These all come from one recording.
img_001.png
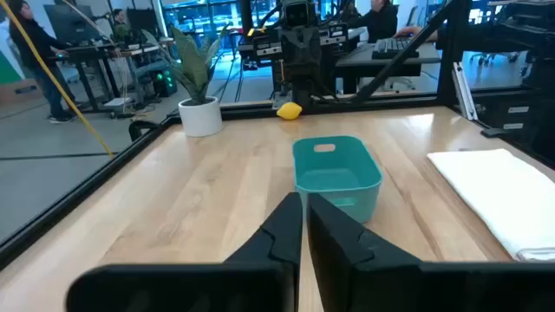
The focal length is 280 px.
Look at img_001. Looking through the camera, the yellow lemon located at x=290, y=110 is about 27.5 inches away.
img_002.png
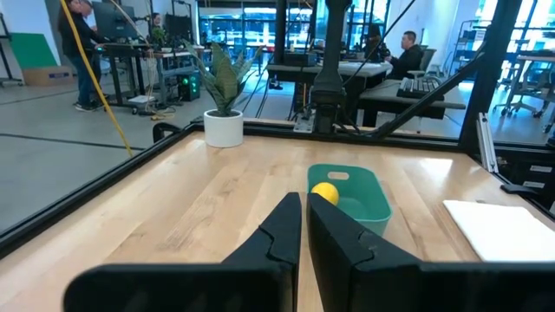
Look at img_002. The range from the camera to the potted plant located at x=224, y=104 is 26.2 inches.
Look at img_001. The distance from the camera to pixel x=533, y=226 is 11.2 inches.
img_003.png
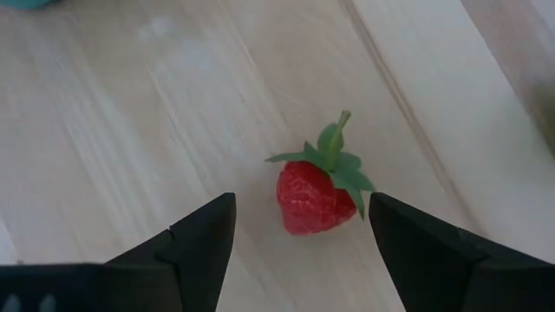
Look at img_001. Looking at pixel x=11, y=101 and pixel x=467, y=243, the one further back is pixel x=11, y=101.
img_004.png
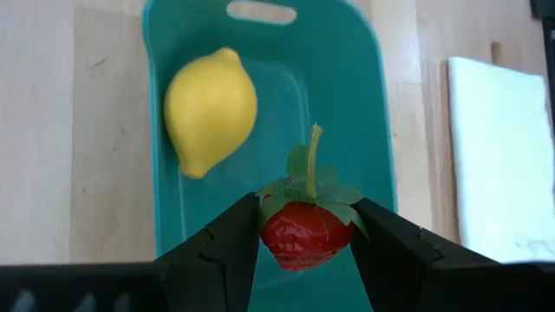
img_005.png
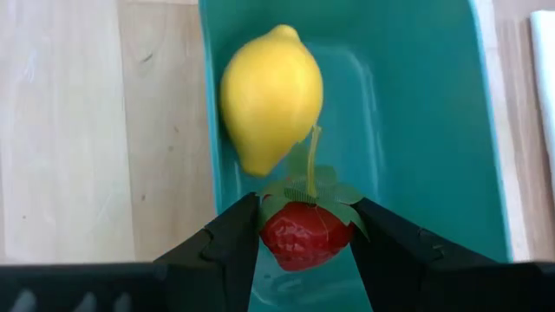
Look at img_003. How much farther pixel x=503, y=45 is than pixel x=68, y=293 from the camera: 3.2 inches.
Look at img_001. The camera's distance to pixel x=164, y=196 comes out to 17.2 inches.
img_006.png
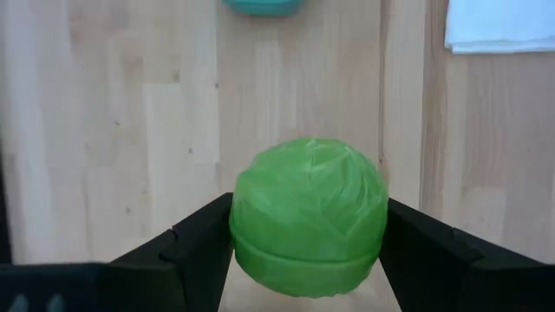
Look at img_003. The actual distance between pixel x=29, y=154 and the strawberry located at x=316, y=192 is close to 5.4 inches.
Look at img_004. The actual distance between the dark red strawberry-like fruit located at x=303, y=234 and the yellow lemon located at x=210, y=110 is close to 2.7 inches.
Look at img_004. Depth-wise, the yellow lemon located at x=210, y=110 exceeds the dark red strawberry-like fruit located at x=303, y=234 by 1.6 inches.
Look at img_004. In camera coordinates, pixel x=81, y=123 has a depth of 5.3 inches.
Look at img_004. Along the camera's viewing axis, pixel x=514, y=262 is 8.8 inches out.
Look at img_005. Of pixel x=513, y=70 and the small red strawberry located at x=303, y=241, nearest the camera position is the small red strawberry located at x=303, y=241.
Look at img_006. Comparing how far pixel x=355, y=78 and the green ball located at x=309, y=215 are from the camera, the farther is pixel x=355, y=78.
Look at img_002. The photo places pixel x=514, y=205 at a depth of 18.4 inches.
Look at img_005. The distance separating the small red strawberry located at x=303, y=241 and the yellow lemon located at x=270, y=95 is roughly 2.1 inches.
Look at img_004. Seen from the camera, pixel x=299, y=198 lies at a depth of 3.5 inches.
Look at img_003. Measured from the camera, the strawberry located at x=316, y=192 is 3.8 inches away.
